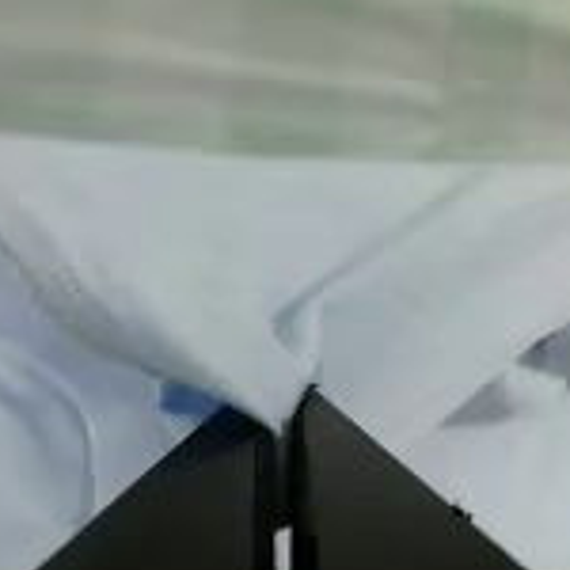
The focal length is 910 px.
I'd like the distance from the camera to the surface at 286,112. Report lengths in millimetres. 275 mm
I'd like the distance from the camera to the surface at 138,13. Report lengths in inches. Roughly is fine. 10 in
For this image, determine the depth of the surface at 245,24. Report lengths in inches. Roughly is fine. 10 in
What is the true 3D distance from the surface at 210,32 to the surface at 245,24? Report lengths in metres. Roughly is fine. 0.01 m
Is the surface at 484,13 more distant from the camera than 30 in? No
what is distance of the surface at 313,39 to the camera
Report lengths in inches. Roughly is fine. 11 in
